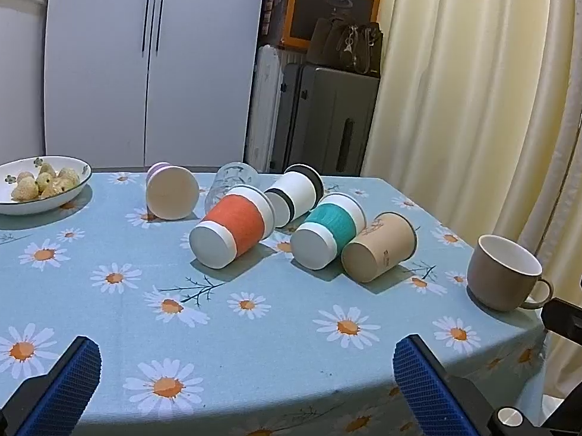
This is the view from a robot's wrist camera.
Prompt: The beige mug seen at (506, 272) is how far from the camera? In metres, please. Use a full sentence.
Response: Along the camera's viewing axis, the beige mug seen at (506, 272) is 0.354 metres out.

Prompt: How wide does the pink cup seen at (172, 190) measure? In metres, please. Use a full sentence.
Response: Measured across, the pink cup seen at (172, 190) comes to 0.075 metres.

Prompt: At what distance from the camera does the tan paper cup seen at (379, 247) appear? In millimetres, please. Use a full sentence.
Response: The tan paper cup seen at (379, 247) lies at roughly 403 millimetres from the camera.

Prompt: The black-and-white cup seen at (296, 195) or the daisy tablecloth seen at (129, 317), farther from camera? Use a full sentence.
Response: Between the black-and-white cup seen at (296, 195) and the daisy tablecloth seen at (129, 317), the one lying at greater depth is the black-and-white cup.

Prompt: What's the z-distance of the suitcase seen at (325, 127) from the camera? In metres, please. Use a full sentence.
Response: The suitcase seen at (325, 127) has a depth from the camera of 1.348 metres.

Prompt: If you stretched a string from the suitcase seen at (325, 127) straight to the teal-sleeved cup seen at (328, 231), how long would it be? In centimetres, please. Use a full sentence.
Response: Going straight from the suitcase seen at (325, 127) to the teal-sleeved cup seen at (328, 231) covers 104.2 centimetres.

